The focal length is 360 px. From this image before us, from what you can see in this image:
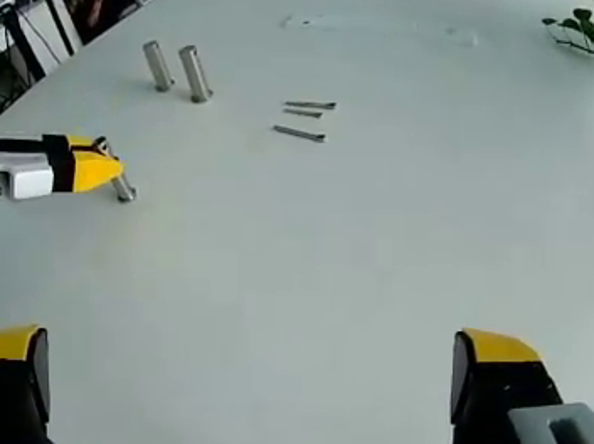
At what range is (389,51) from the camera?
1.342 feet

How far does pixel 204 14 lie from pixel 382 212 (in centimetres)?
56.1

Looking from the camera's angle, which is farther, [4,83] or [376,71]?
[4,83]

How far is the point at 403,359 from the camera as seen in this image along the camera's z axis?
19.3cm

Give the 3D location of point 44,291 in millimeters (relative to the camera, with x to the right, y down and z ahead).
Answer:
(-202, 65, 235)

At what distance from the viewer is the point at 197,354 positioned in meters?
0.20

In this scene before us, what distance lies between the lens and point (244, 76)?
0.40m

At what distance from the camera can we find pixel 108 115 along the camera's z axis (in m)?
0.39

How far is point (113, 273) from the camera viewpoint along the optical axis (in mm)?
244

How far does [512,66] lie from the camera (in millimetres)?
371

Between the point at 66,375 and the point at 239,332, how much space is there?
0.418ft

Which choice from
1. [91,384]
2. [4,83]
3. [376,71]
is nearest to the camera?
[91,384]

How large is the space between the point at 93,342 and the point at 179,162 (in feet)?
0.59

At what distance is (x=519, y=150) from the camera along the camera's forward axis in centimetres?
28.2

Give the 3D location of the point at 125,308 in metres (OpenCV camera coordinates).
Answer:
(-0.117, 0.064, 0.226)

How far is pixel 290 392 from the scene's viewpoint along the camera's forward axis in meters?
0.19

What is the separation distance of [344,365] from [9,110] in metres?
0.67

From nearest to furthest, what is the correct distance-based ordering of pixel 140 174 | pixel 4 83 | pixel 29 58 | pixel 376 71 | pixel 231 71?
pixel 140 174 < pixel 376 71 < pixel 231 71 < pixel 29 58 < pixel 4 83

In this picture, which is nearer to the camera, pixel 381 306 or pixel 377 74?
pixel 381 306

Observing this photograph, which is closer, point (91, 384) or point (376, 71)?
point (91, 384)

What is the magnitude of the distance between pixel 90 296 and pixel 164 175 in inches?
5.13

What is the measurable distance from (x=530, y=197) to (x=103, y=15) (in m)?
2.61

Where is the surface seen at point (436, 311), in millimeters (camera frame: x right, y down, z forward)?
(89, 57, 208)
